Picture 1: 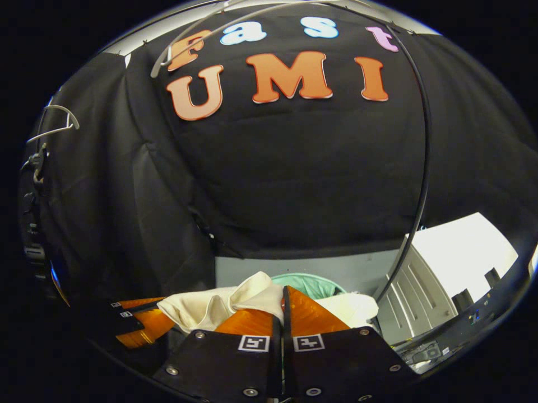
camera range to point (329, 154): 79.6 cm
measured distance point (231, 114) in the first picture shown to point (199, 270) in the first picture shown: 104.8 cm
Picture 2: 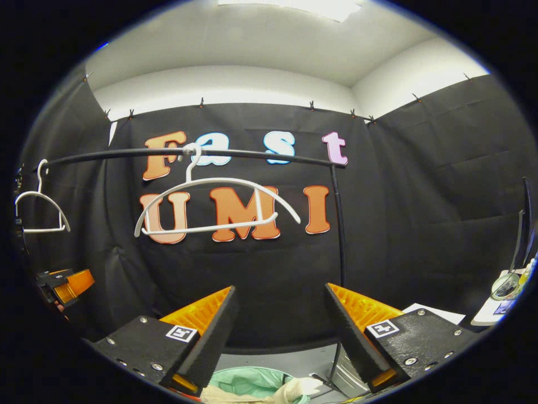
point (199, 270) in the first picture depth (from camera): 102.1 cm
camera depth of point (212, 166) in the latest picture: 99.4 cm
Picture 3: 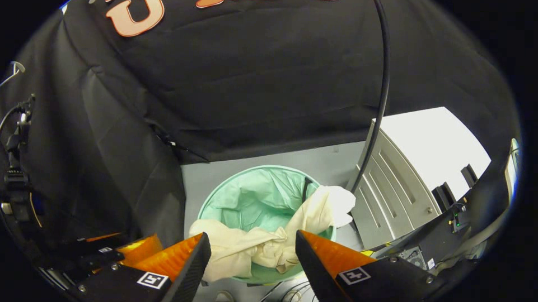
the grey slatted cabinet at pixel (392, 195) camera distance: 42.7 cm
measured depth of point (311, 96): 88.2 cm
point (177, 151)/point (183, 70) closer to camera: point (183, 70)
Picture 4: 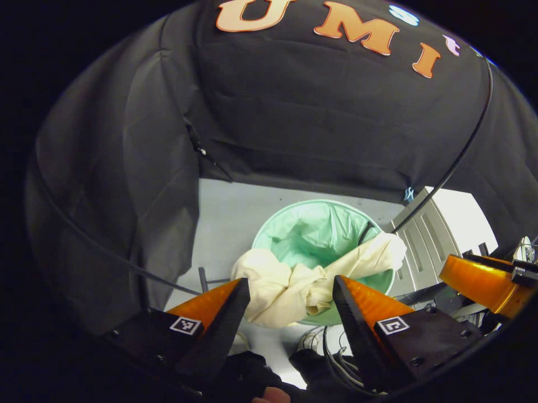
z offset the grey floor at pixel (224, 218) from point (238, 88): 32.2 cm
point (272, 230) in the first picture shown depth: 106.4 cm
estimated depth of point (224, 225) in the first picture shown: 110.6 cm
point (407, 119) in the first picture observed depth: 65.6 cm
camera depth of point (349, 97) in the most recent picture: 60.6 cm
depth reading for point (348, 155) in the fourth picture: 85.4 cm
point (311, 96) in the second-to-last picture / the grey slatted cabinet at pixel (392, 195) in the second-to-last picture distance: 66.7 cm
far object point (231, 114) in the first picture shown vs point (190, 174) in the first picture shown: point (190, 174) in the first picture shown
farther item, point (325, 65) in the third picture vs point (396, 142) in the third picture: point (325, 65) in the third picture
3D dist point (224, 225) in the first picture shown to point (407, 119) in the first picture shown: 131.2 cm
